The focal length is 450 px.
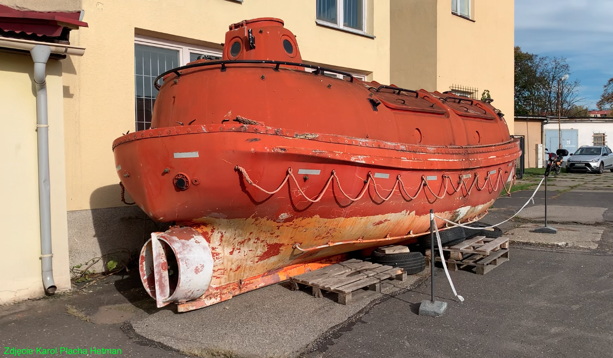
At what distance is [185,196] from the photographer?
3797mm

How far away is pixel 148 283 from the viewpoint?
13.3 feet

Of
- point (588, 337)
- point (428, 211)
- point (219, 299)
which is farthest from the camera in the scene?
point (428, 211)

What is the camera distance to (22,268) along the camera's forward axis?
4523mm

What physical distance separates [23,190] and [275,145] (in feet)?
9.02

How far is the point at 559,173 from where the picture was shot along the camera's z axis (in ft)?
73.2

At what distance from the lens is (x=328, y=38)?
8.34 m

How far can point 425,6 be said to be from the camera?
488 inches

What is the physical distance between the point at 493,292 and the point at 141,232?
169 inches

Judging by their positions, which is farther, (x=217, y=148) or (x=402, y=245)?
(x=402, y=245)

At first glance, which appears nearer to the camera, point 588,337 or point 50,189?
point 588,337

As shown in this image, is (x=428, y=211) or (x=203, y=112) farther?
(x=428, y=211)

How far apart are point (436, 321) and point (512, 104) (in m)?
13.1

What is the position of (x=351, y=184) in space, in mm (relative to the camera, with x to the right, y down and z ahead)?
(442, 51, 4391)

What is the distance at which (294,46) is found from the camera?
16.5 feet

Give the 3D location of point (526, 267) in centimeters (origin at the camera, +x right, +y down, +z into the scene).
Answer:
(274, 110, 557)

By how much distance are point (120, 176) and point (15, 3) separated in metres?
2.62

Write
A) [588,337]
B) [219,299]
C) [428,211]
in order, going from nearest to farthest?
[588,337] → [219,299] → [428,211]

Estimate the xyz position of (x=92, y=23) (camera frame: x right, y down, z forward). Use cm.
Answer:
(-259, -188, 541)

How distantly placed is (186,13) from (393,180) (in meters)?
3.85

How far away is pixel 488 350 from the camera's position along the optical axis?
128 inches

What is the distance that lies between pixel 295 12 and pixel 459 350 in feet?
20.6

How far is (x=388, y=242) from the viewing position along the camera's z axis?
5.52 metres
